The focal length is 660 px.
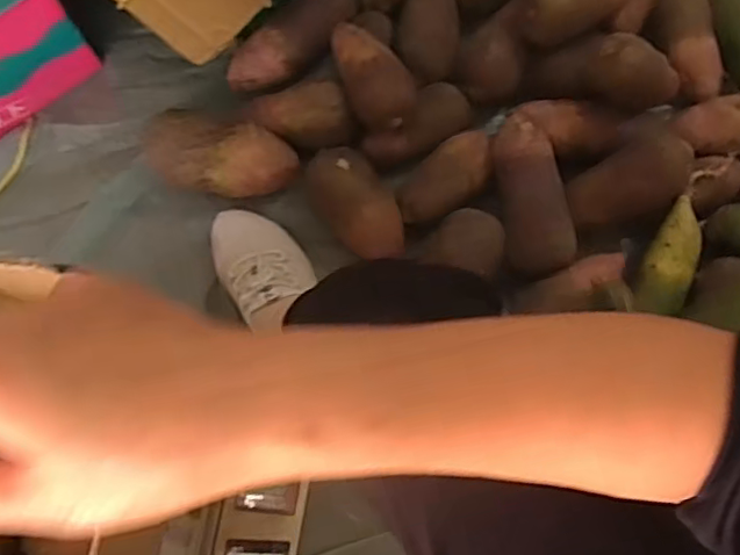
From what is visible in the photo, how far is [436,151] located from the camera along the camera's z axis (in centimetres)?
76.7

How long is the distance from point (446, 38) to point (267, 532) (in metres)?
0.574

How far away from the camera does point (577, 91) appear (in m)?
0.762

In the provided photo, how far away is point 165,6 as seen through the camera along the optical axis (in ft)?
2.314

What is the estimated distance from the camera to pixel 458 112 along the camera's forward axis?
76.0 centimetres

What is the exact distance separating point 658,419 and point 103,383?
0.563 feet

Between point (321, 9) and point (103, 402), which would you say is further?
point (321, 9)

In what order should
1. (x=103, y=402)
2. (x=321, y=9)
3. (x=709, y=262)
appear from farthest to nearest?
1. (x=321, y=9)
2. (x=709, y=262)
3. (x=103, y=402)

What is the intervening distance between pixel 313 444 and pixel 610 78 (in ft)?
2.039

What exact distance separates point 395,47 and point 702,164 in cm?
37.5

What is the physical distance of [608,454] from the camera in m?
0.213

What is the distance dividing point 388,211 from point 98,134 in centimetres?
36.4

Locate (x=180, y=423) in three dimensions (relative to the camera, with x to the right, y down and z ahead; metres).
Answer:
(-0.052, 0.041, 0.185)

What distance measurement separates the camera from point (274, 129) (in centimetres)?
74.4

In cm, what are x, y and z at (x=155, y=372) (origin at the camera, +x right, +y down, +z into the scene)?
(-6.0, 2.7, 18.9)

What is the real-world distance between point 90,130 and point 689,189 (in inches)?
27.07

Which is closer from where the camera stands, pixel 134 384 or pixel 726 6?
pixel 134 384

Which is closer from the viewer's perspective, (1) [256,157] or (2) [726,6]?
(1) [256,157]

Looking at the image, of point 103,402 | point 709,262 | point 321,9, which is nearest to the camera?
point 103,402

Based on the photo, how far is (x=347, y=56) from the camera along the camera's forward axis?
28.70 inches

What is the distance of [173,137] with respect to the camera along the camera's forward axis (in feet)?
2.365

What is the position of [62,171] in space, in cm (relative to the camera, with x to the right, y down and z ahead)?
(-35.1, -11.9, 79.8)

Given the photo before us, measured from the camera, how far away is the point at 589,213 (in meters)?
0.710
